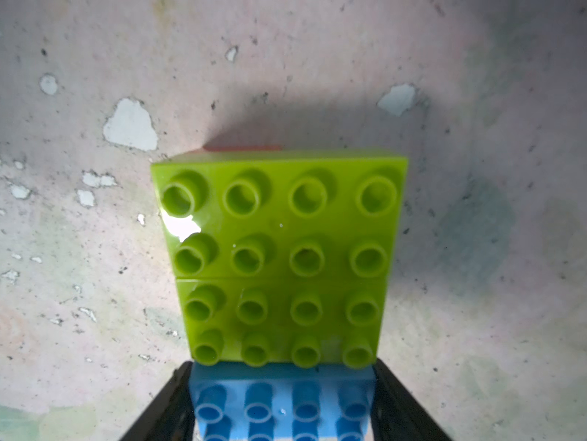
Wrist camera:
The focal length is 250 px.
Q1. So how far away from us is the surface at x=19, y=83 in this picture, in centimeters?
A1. About 8.8 cm from the camera.

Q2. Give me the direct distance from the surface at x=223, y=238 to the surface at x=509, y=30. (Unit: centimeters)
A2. That's roughly 11.0 cm.

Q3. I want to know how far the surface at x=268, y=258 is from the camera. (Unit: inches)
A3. Maybe 2.7 in.

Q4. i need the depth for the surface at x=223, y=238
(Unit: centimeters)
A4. That's 6.7 cm.

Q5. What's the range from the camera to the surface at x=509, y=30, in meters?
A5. It's 0.088 m away.

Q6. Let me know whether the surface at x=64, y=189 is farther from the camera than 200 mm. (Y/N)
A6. N.

